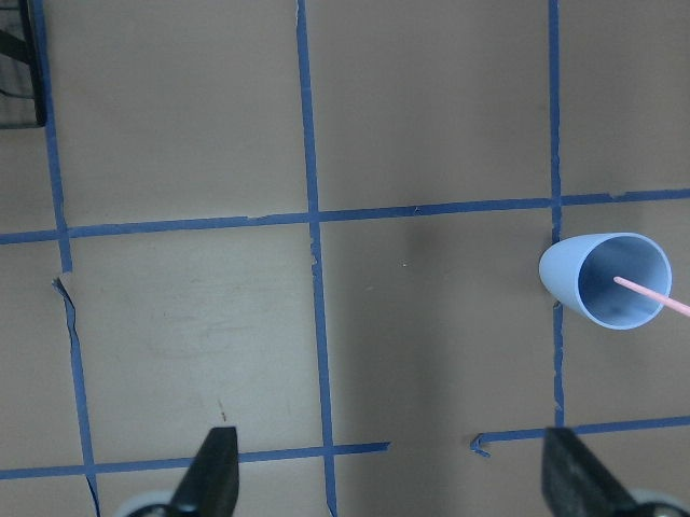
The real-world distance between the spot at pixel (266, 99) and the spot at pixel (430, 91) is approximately 6.2 inches.
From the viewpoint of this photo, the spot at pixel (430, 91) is 18.9 inches away.
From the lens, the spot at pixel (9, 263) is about 18.9 inches away.
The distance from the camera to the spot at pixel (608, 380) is 20.4 inches.
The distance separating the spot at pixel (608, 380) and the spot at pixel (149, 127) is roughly 20.6 inches.
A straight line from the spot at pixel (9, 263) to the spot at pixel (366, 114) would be 14.6 inches long.
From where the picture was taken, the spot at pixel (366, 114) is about 18.9 inches away.
